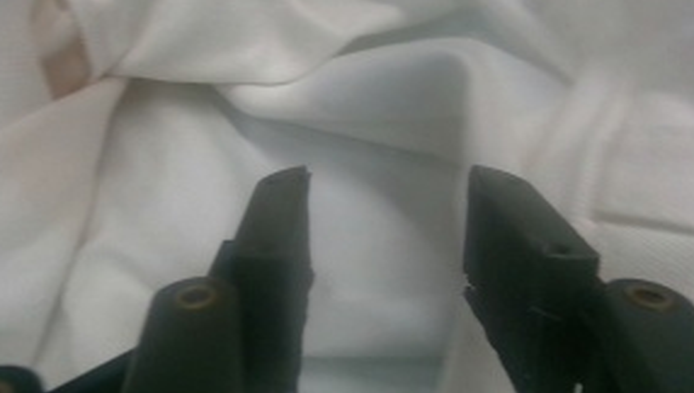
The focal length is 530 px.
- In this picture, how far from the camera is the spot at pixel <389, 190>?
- 184 mm
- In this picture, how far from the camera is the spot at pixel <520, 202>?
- 87 mm
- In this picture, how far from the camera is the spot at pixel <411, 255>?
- 171 mm
